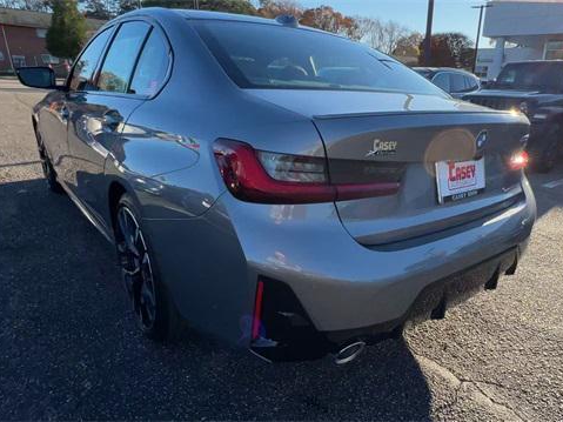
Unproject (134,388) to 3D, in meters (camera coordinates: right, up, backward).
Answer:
(-0.69, -0.83, -1.99)

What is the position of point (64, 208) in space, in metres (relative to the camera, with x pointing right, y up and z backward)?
(-2.22, 0.02, -4.32)

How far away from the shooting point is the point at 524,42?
84.9 ft

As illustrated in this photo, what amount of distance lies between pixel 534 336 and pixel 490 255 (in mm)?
1012

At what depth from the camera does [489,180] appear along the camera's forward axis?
2047 millimetres

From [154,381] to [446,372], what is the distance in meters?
1.46

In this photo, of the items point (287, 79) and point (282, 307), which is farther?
point (287, 79)

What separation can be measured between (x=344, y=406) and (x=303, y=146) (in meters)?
1.23

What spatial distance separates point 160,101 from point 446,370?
1964mm

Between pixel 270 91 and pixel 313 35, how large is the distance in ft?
3.76

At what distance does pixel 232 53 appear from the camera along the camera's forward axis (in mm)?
2038

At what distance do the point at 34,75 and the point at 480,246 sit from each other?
384 centimetres

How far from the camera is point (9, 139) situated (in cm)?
795

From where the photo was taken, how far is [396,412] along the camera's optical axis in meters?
1.93

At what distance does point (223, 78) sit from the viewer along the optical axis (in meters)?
1.82

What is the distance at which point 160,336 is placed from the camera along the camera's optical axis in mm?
2233

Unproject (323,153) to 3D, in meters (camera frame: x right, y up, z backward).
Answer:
(0.14, 0.20, -1.46)

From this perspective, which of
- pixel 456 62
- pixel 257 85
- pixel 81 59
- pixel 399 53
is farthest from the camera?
pixel 399 53

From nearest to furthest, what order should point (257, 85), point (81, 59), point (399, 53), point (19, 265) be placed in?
point (257, 85), point (19, 265), point (81, 59), point (399, 53)

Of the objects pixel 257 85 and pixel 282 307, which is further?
pixel 257 85

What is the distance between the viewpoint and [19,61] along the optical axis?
47268 mm

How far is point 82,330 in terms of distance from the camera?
2393 mm

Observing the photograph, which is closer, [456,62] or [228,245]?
[228,245]
